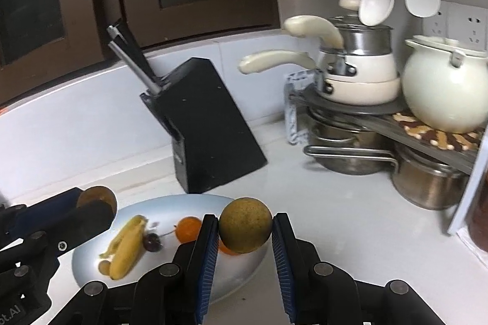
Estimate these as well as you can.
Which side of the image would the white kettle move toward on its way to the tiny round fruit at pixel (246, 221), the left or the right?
left
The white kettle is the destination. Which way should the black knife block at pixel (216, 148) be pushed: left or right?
right
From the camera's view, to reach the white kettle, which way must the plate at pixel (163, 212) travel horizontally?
right
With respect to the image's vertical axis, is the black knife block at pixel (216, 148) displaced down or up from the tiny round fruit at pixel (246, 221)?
up
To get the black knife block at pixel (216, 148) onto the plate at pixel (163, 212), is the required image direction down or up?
down
